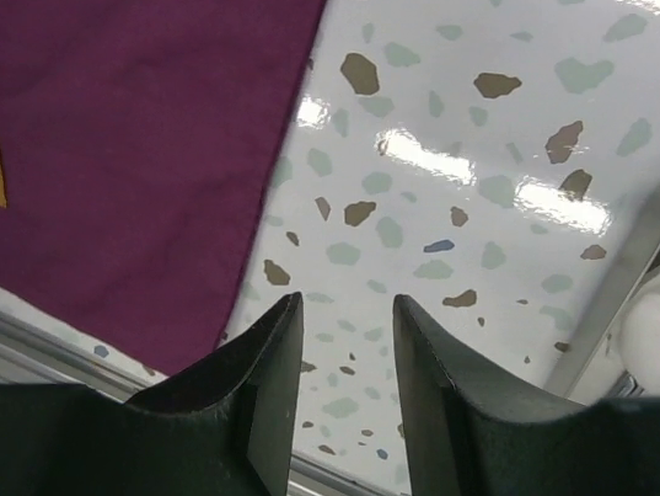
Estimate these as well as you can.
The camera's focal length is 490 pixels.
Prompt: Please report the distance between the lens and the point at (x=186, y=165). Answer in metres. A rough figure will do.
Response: 0.27

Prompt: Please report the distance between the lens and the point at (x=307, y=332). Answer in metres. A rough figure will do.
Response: 0.31

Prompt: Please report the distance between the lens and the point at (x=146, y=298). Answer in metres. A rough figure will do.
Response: 0.33

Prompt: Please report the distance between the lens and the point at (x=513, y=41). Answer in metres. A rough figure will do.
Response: 0.20

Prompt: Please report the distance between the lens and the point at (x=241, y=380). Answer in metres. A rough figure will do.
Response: 0.08

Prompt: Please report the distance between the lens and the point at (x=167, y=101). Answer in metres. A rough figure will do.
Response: 0.26

